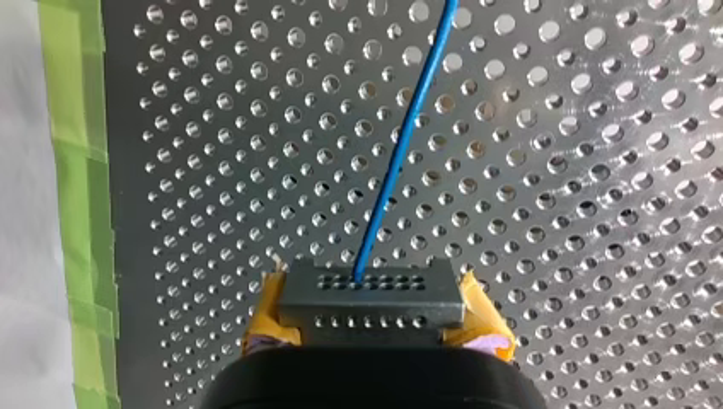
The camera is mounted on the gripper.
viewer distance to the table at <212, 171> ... 12.1 inches
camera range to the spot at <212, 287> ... 13.8 inches
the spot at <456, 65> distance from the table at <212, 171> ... 6.1 inches
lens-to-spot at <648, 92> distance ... 9.2 inches
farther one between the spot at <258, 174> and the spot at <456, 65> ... The spot at <258, 174>
